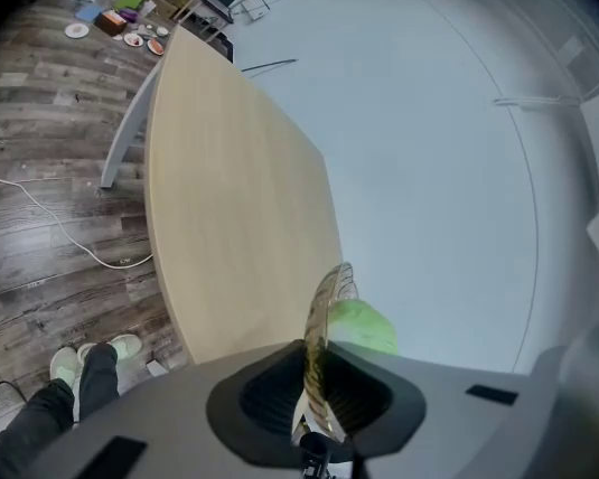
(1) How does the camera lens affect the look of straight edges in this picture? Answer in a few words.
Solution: They look curved, fisheye-style
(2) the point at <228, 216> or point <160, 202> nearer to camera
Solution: Point <160, 202> is closer.
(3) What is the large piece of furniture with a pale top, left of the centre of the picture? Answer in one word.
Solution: Table
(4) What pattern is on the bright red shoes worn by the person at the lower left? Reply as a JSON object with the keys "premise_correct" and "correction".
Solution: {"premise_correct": false, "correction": "The shoes at the lower left are not bright red; they are a pale, whitish colour."}
